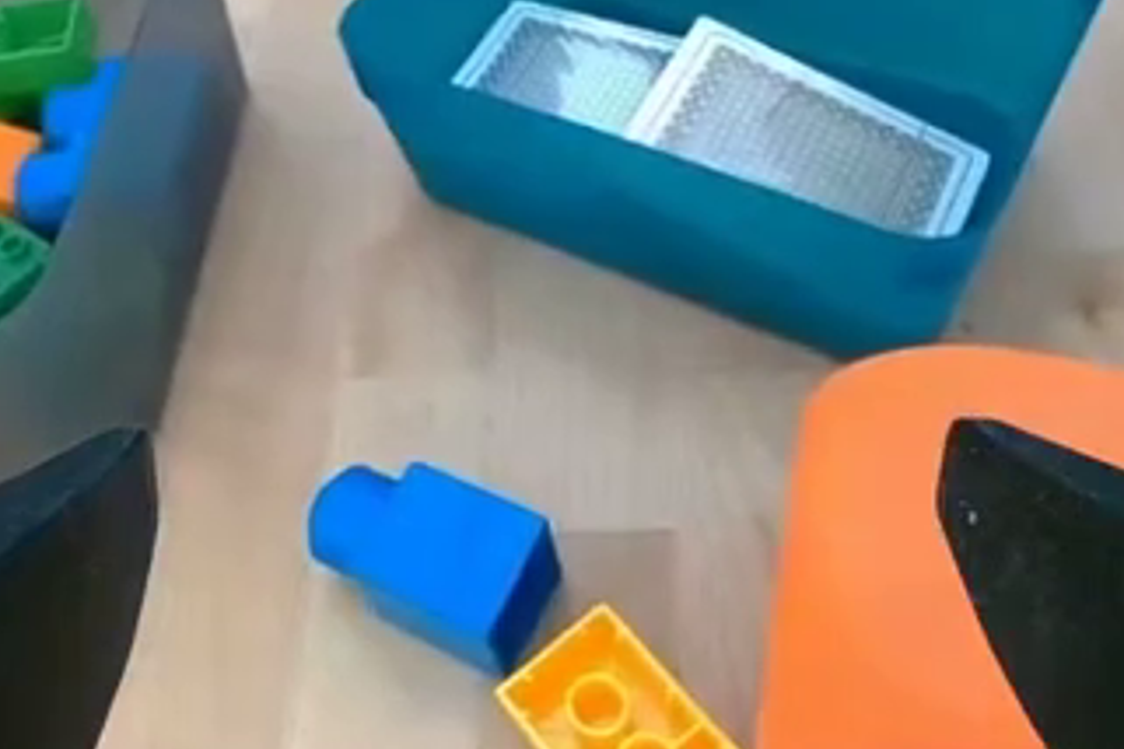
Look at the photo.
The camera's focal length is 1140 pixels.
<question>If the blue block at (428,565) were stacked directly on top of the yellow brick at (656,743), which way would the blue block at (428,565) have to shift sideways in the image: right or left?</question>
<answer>Right</answer>
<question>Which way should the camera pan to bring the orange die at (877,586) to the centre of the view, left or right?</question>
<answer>Right</answer>
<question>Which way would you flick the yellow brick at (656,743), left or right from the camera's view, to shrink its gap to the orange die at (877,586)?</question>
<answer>Right</answer>
